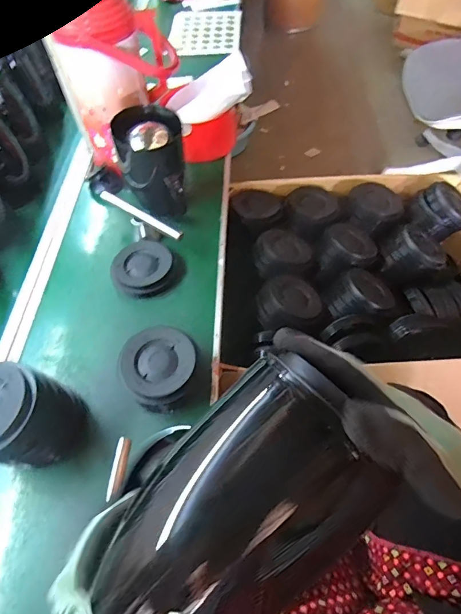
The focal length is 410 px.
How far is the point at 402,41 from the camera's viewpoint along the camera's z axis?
81.24 inches

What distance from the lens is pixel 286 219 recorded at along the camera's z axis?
921 millimetres

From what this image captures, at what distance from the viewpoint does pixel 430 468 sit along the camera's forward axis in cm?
23.3

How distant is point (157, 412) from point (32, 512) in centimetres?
20.7

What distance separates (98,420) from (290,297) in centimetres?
40.4

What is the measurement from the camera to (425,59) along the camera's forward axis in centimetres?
167.4

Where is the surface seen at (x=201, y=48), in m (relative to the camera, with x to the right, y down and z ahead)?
(-0.096, -0.859, 1.352)

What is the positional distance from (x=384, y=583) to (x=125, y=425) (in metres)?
0.386

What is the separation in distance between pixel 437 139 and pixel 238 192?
1.626 m

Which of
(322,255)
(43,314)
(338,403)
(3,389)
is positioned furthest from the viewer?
(322,255)

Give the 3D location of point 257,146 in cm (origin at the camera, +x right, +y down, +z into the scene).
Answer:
(15.0, -90.4, 229.0)

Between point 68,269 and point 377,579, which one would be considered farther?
point 68,269

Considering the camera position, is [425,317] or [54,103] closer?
[425,317]

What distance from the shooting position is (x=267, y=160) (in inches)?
85.21

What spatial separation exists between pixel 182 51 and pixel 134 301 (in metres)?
1.016

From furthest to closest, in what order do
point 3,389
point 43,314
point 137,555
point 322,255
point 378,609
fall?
point 322,255 → point 43,314 → point 3,389 → point 378,609 → point 137,555

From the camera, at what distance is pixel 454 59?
63.45 inches

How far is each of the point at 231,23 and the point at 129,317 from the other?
1.230 meters

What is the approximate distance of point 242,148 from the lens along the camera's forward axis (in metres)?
2.263

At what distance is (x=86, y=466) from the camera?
0.639m

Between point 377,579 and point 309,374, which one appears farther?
point 377,579

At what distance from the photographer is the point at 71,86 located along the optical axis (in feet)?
2.679

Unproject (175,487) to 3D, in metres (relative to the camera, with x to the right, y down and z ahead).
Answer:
(-0.041, 0.135, 0.307)
